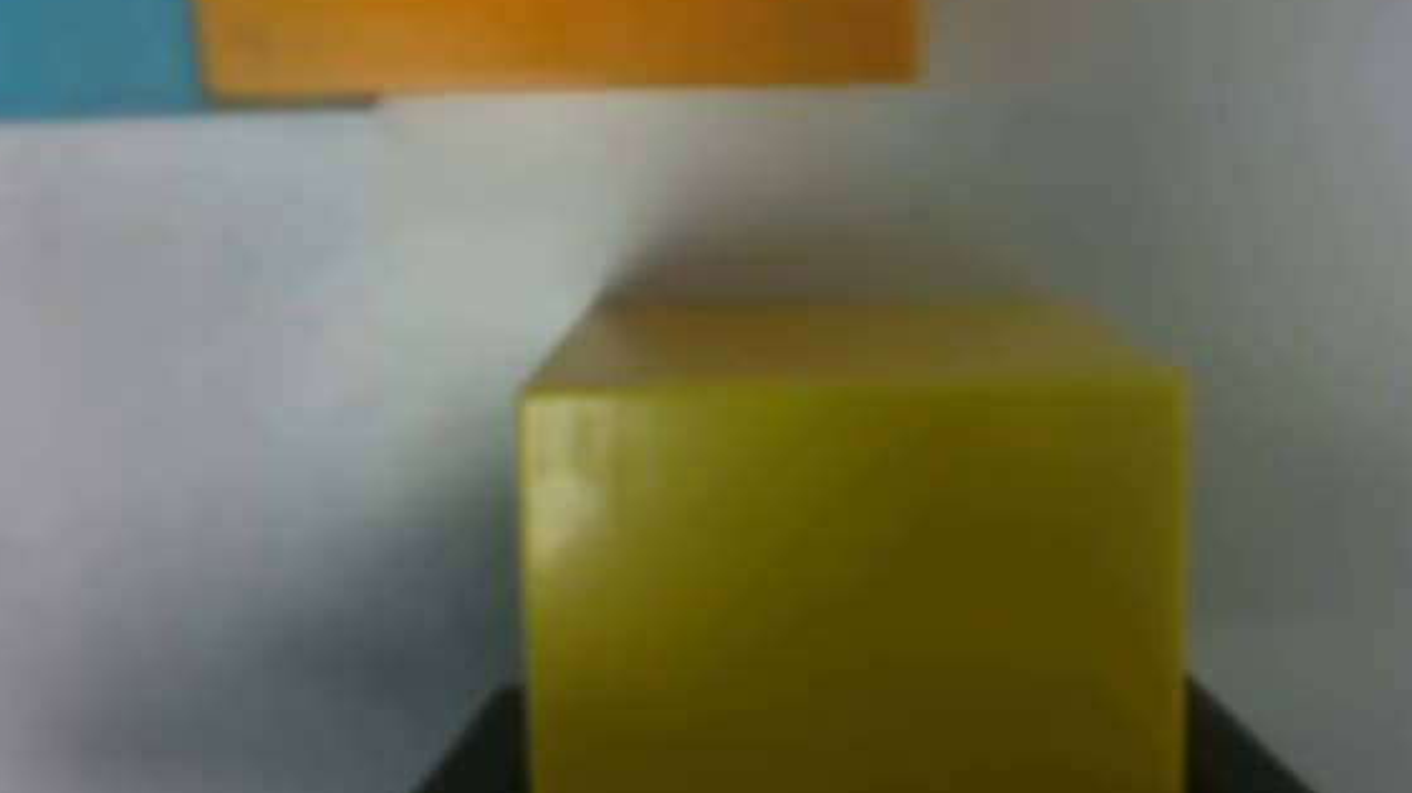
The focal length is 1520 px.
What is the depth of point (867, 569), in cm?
9.4
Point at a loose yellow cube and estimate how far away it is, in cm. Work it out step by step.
Position in the image: (855, 635)
Endpoints: (526, 632), (1183, 632)
Size in the image = 1183 - 526 = 657 px
True size ~ 4.1 cm
Distance from the camera = focal length * true size / size in the image = 1520 * 4.1 / 657 = 9.5 cm
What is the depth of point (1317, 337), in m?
0.122
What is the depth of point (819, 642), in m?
0.095
